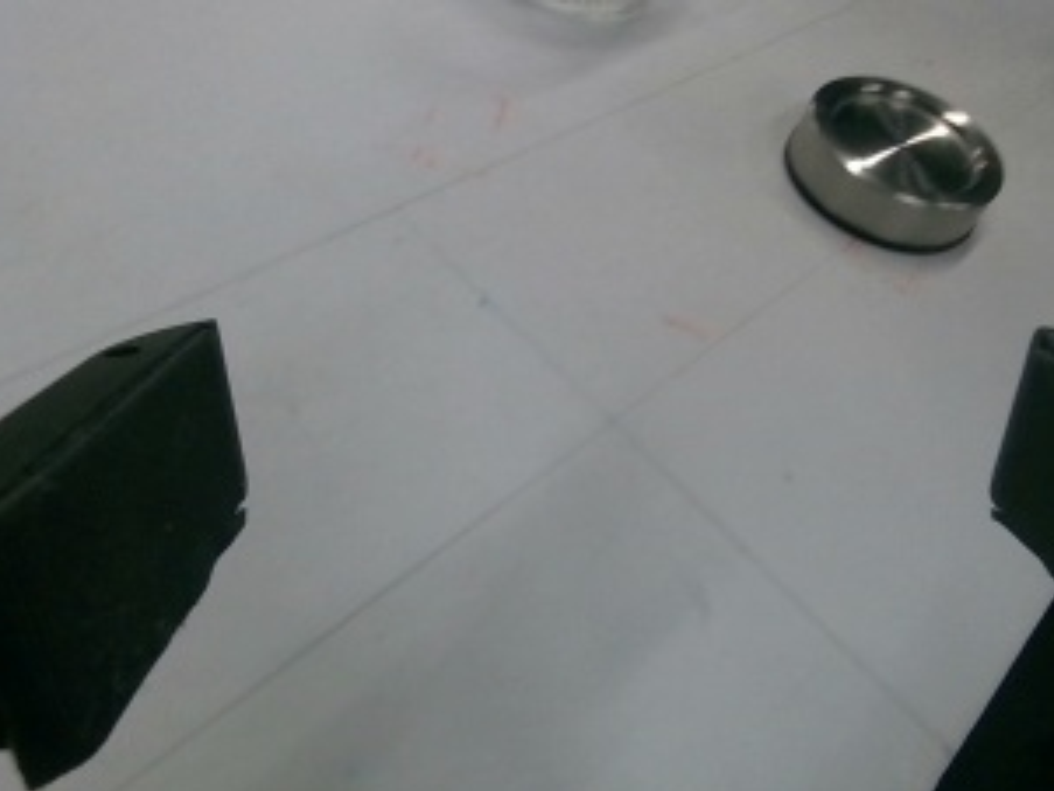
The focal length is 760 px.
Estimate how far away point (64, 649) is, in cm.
6.1
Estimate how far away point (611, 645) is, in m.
0.163
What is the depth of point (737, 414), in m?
0.205
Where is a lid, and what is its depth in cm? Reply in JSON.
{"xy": [894, 162], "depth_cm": 25.6}
